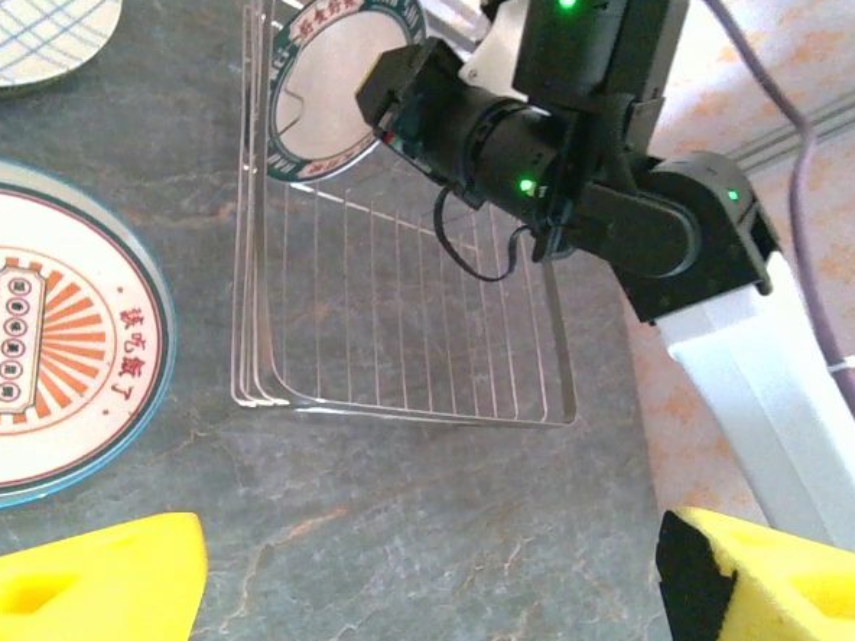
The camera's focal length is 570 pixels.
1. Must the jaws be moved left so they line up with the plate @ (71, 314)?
Yep
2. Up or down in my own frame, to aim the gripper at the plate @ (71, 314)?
down
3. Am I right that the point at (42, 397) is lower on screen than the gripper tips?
Nope
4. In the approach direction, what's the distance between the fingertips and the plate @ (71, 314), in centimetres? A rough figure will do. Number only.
25
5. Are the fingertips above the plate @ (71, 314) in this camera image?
Nope
